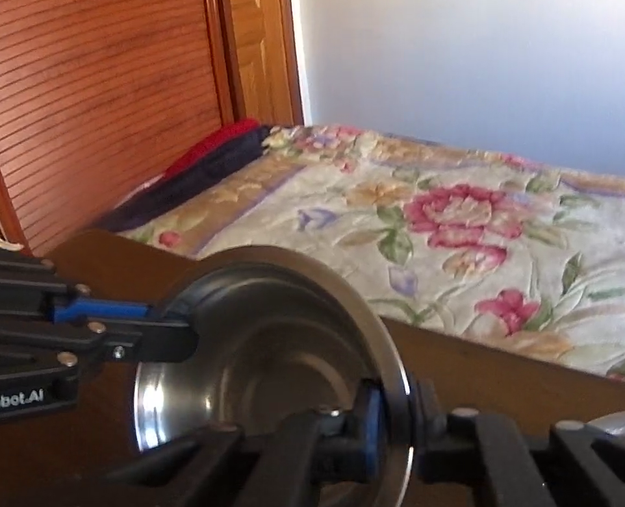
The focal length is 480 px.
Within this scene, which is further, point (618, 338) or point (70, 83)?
point (70, 83)

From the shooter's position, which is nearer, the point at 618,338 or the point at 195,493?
the point at 195,493

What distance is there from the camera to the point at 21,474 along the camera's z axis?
243 millimetres

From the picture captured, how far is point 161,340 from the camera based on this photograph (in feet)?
0.53

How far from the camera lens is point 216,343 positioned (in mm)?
175

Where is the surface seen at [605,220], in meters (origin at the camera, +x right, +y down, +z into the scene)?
(0.592, -0.075, 0.844)

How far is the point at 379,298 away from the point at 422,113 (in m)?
1.43

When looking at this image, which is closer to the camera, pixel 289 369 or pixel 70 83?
pixel 289 369

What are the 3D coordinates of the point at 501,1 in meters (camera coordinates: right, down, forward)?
(0.664, -0.959, 1.513)

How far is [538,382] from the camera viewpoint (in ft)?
0.80

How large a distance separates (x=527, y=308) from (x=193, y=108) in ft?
3.09

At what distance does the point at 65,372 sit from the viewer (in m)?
0.14

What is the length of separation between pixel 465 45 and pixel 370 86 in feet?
1.61

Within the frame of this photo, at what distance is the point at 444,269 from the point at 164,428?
0.68 metres

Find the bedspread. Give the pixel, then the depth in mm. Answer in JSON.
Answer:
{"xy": [523, 241], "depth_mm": 831}

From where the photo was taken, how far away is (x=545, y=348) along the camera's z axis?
0.61m

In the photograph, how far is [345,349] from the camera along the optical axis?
0.496 feet

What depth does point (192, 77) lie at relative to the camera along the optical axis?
3.783ft
